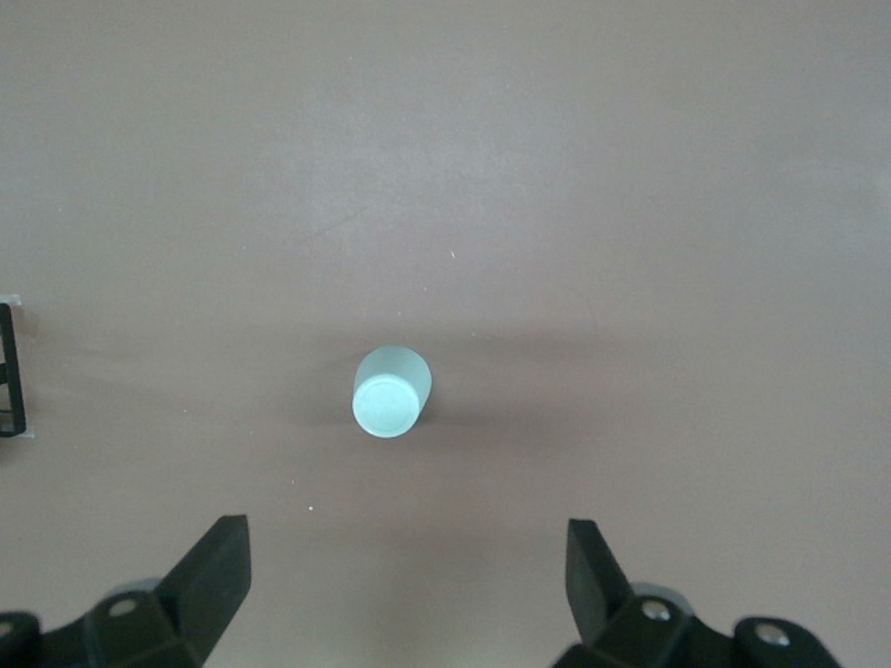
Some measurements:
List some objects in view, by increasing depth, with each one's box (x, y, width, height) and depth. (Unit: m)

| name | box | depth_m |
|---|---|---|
| light blue plastic cup | [352, 345, 80, 93] | 0.446 |
| black plastic frame | [0, 303, 28, 134] | 0.527 |

